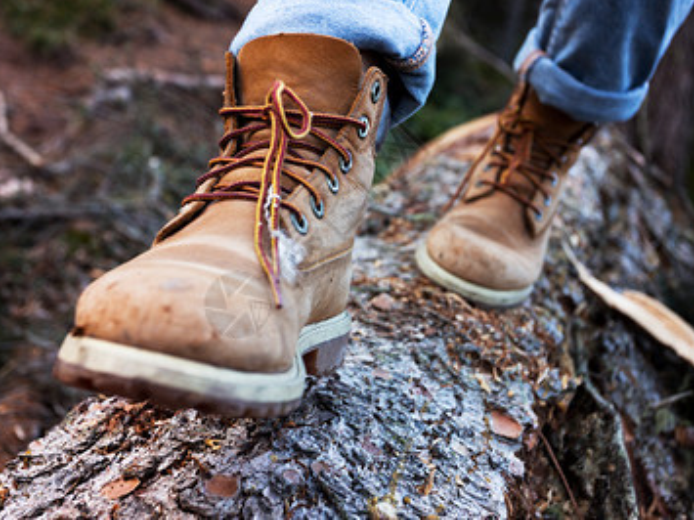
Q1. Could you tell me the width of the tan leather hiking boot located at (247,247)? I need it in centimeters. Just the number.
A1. 10.1

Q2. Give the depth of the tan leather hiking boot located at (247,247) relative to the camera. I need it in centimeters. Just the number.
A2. 39.5

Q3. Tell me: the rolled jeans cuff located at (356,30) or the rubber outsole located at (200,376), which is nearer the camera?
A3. rubber outsole

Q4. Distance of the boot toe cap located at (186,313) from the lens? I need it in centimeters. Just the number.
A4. 35.4

